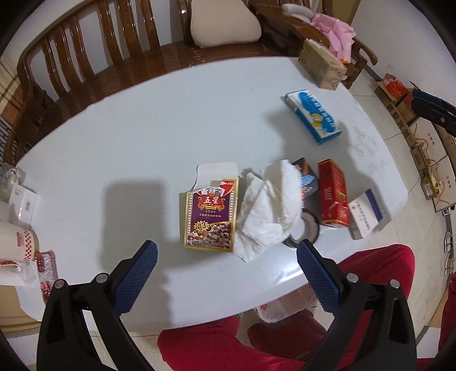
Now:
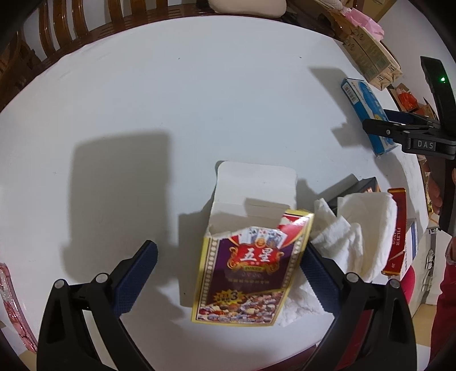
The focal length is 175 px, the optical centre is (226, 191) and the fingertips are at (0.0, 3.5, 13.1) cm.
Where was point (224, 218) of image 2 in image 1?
[198, 188]
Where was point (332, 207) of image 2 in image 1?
[259, 176]
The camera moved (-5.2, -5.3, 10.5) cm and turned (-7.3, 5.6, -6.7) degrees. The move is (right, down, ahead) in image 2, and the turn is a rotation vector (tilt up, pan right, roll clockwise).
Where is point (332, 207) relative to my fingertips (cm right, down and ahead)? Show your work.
In image 1: (259, 176)
Lens distortion: too large to triangulate
Depth ≈ 11.4 cm
Right of the camera ≈ 7.9 cm
Down from the camera ≈ 1.2 cm
From the fingertips = (right, down, depth) - fingertips = (7.9, 1.2, 11.4) - (0.0, 3.5, 13.1) = (7.9, -2.3, -1.7) cm
Would closing now pinch that exact spot? no
